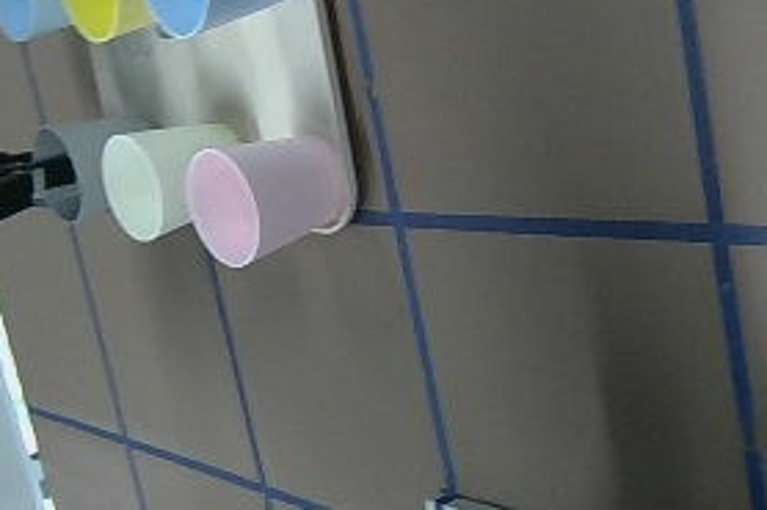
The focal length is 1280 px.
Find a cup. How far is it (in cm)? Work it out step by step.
Position in the image: (271, 191)
Edges: (192, 213), (345, 189)
Apparent size = sqrt((345 - 192)^2 + (213 - 189)^2) = 155 px
True size ≈ 10.0 cm
Depth = focal length * true size / apparent size = 1280 * 10.0 / 155 = 82.6 cm
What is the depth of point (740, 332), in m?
0.622
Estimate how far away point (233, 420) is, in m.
1.048
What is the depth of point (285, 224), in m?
0.791
